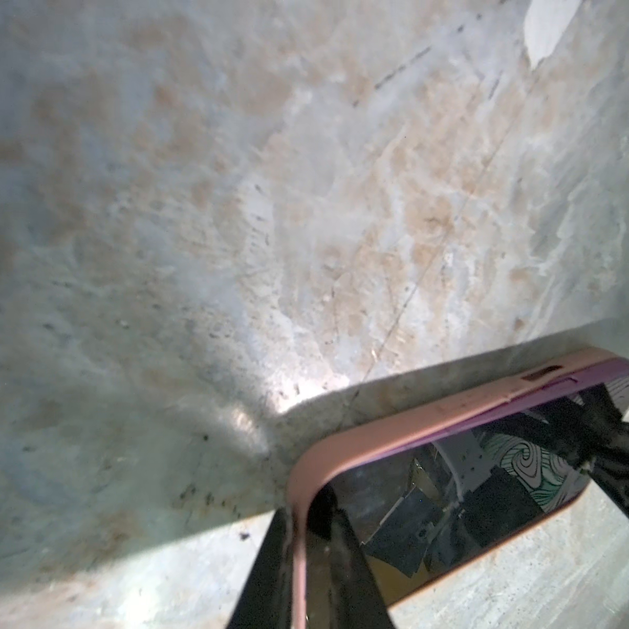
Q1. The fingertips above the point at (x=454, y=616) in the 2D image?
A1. yes

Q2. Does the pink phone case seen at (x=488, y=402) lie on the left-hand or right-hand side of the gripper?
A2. right

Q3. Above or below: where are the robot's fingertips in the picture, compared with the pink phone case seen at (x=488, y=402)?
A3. below

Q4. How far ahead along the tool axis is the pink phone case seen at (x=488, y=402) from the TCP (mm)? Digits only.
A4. 25

